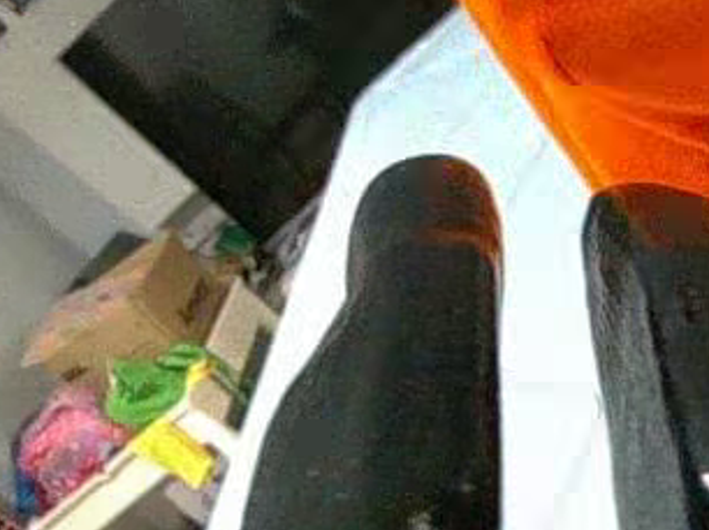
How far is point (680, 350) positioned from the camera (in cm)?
6.8

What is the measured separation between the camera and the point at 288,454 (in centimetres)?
6.6

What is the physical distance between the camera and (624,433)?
80 mm

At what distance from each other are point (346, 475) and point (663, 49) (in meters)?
0.12

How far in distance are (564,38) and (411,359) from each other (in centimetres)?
9.9

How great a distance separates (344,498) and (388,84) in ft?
2.58

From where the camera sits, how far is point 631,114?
0.16 meters

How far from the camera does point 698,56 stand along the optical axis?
15.3 centimetres

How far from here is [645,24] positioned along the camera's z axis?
15.4 cm

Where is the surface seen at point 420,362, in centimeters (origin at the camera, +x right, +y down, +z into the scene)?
(0.5, 0.7, 6.6)

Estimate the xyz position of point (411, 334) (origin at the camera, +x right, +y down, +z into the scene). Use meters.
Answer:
(0.004, 0.005, 0.068)

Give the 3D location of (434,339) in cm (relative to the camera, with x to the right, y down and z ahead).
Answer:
(0.6, 0.5, 6.8)

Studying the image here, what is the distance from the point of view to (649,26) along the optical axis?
0.504ft

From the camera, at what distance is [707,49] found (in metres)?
0.15

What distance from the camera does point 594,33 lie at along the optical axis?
15.1 centimetres
